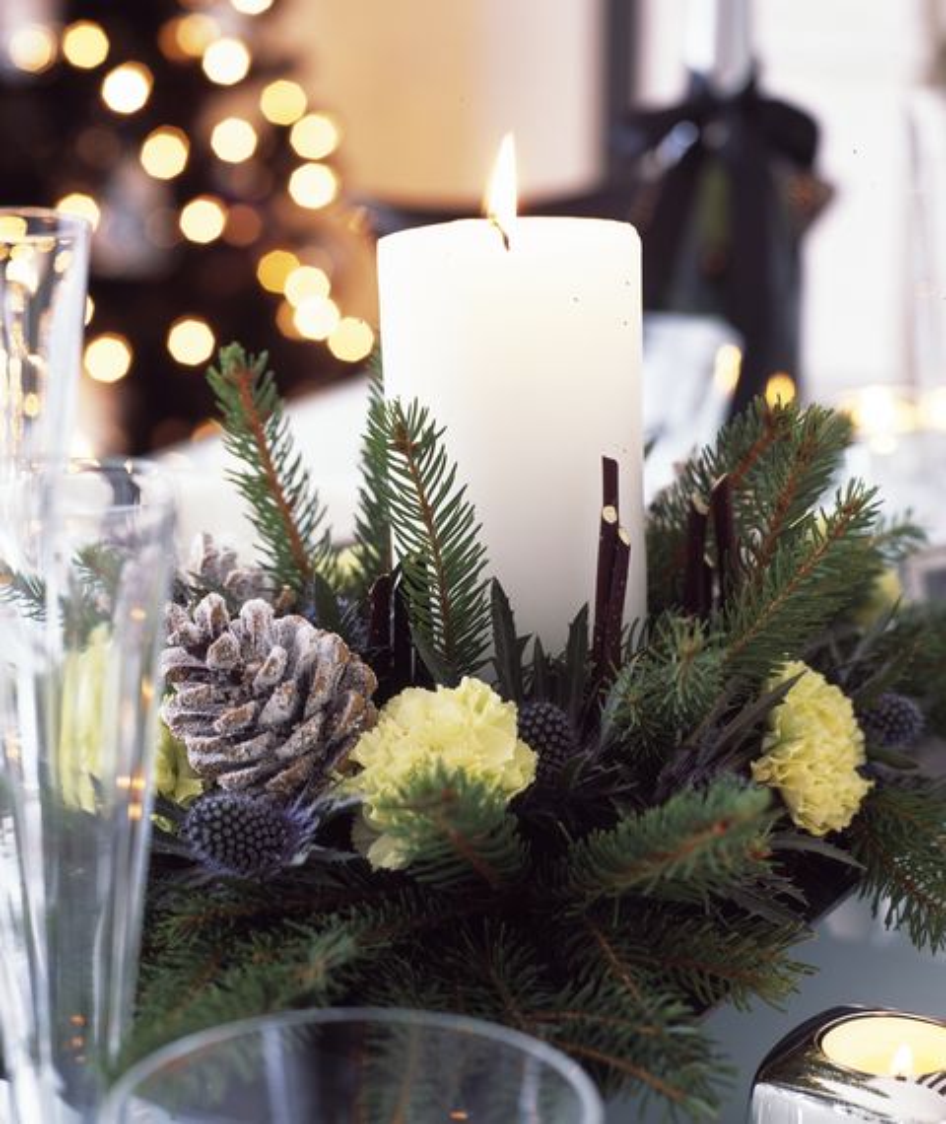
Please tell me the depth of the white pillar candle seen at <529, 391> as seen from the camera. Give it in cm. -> 71.5 cm
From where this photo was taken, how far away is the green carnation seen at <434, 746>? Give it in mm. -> 659 mm
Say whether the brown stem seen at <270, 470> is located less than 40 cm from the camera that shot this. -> no
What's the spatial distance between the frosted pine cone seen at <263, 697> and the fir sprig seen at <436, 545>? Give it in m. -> 0.065 m
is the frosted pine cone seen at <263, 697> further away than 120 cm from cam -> no
